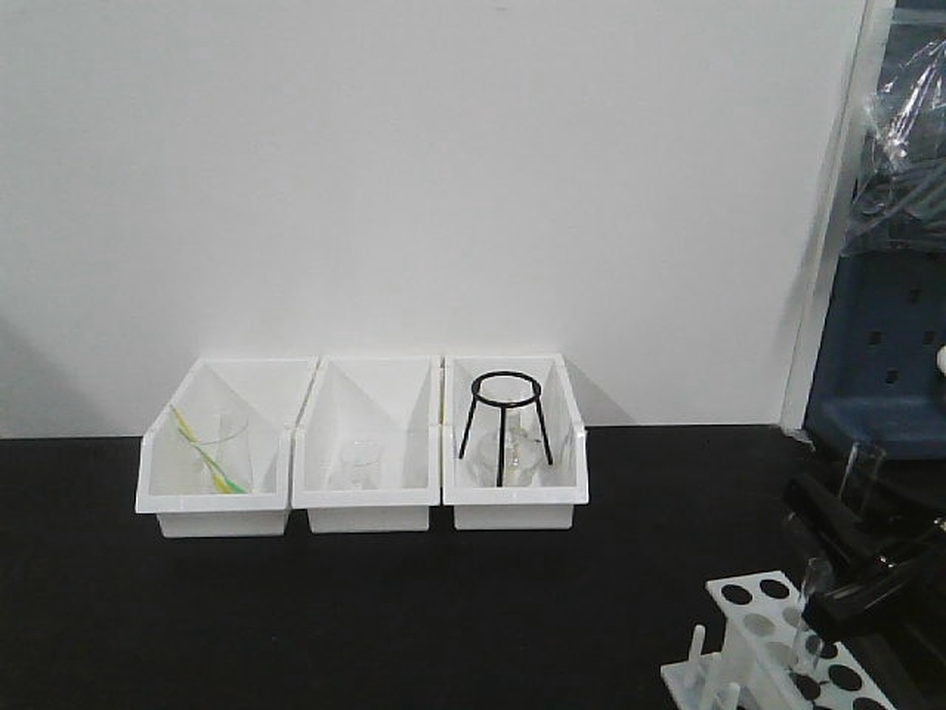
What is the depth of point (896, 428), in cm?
91.0
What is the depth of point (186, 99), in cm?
81.6
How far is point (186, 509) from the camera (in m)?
0.765
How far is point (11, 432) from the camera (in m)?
0.968
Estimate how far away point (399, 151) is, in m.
0.841
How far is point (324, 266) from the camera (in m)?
0.893
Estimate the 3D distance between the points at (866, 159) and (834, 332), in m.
0.217
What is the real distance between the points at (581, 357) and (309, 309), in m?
0.356
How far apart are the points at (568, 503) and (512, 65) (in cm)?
48.3
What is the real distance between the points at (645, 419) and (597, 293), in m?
0.197
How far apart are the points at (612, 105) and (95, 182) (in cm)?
60.4
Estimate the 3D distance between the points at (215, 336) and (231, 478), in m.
0.186
